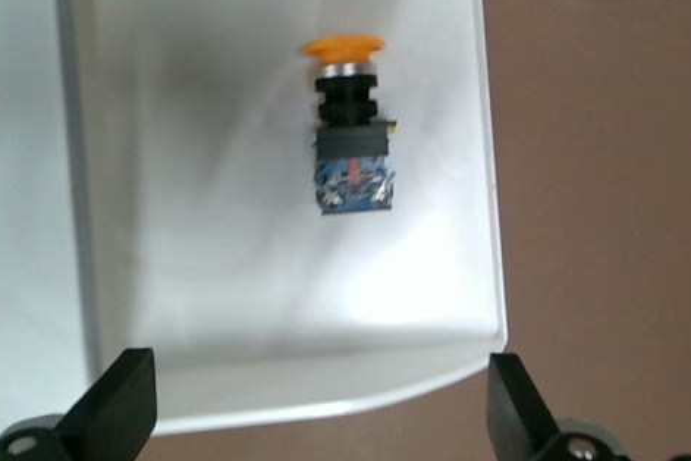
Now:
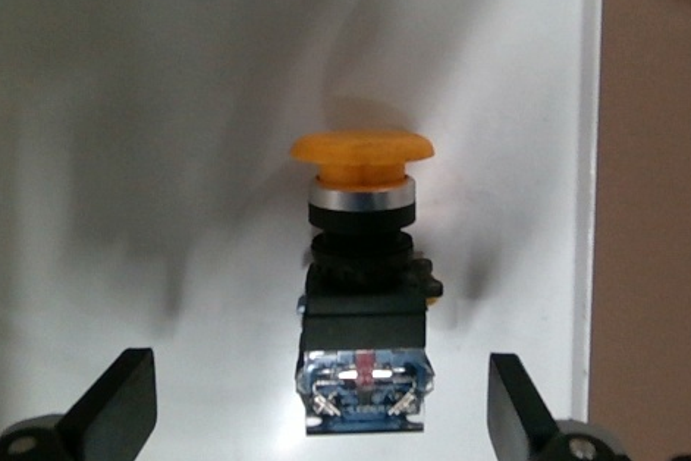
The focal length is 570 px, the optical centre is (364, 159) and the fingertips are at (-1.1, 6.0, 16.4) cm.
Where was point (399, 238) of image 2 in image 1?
[369, 97]
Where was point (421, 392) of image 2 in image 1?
[388, 185]
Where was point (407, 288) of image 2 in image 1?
[376, 122]
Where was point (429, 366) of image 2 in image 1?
[391, 168]
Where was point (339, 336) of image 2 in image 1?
[338, 151]
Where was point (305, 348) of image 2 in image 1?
[319, 159]
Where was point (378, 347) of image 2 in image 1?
[361, 157]
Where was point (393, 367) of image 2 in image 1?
[371, 170]
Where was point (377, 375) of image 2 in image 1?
[362, 174]
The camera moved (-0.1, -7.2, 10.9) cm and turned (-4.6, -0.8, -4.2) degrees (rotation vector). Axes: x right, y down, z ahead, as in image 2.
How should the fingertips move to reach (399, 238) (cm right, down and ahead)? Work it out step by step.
In image 1: (369, 97)
Lens distortion: small
With the camera's turn undone = (369, 97) rotated by (4.6, 0.8, 4.2) degrees = (383, 51)
Shift in y = 51 - 238 = -187 px
Pixels from centre = 51 - 159 = -108 px
Depth = (focal length * move down - pixels from centre * move ahead) / shift = (570 * (-7.2) - (-108) * 10.9) / (-187) = (-4104 - (-1177.2)) / (-187) = -2926.8 / (-187) = 15.7 cm
Right of the camera = (x - centre x) * depth / focal length = (399 - 364) * 15.7 / 570 = 1.0 cm
Down from the camera = (y - centre y) * depth / focal length = (238 - 159) * 15.7 / 570 = 2.2 cm
From the fingertips = (right, down, depth) - fingertips = (1.0, 2.2, 15.7) - (-1.1, 6.0, 16.4) = (2.1, -3.8, -0.7) cm
If I closed now, would that point be between the fingertips? no
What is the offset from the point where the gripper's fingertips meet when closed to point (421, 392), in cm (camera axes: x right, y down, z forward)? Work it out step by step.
In image 1: (388, 185)
Lens distortion: small
With the camera's turn undone = (388, 185) rotated by (4.6, 0.8, 4.2) degrees = (396, 141)
Shift in y = 141 - 392 = -251 px
Pixels from centre = 141 - 159 = -18 px
Depth = (focal length * move down - pixels from centre * move ahead) / shift = (570 * (-7.2) - (-18) * 10.9) / (-251) = (-4104 - (-196.2)) / (-251) = -3907.8 / (-251) = 15.6 cm
Right of the camera = (x - centre x) * depth / focal length = (421 - 364) * 15.6 / 570 = 1.6 cm
Down from the camera = (y - centre y) * depth / focal length = (392 - 159) * 15.6 / 570 = 6.4 cm
From the fingertips = (right, down, depth) - fingertips = (1.6, 6.4, 15.6) - (-1.1, 6.0, 16.4) = (2.7, 0.4, -0.8) cm
If I closed now, would that point be between the fingertips? maybe
